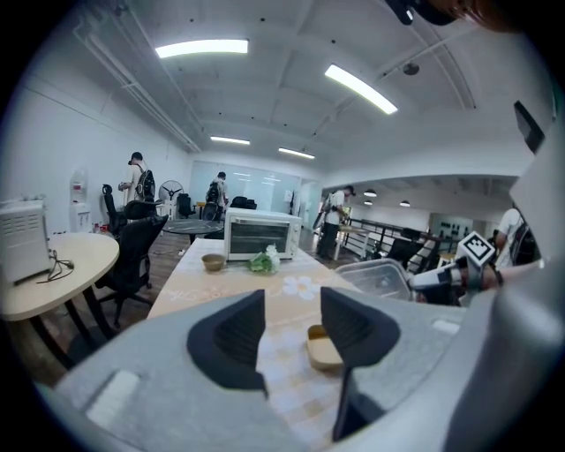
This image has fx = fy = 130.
(1) I need to know: is the surface at x=312, y=131 over 750 centimeters from the camera? True or false?
Solution: False
(2) Is the surface at x=259, y=220 nearer than 29 centimeters to the camera or not? True or false?
Solution: False
(3) Does the surface at x=325, y=150 or the surface at x=387, y=164 sit farther from the camera? Tell me briefly.
Solution: The farther one is the surface at x=325, y=150.
(4) Would the surface at x=230, y=232 be more than 31 centimeters from the camera in this shot? True or false?
Solution: True
(5) Check if the surface at x=320, y=176 is closer to camera than the surface at x=249, y=161. True or false?
Solution: False
(6) From the surface at x=249, y=161, how far is the surface at x=230, y=232? Tell me briefly.
Solution: They're about 504 centimeters apart.
